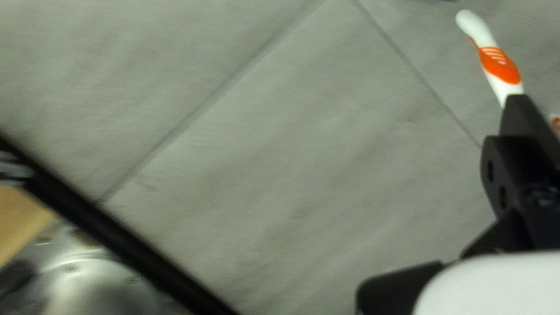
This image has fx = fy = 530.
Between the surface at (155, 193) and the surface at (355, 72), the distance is 21.8 centimetres.
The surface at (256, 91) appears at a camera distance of 48.2 centimetres.
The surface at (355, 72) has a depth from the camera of 47.6 centimetres.
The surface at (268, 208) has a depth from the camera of 53.1 centimetres.
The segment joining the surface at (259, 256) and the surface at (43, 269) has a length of 20.1 centimetres.
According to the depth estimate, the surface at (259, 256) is 55.3 centimetres from the camera.
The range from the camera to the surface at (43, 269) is 54.4 centimetres.
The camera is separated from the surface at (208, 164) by 51.0 centimetres.
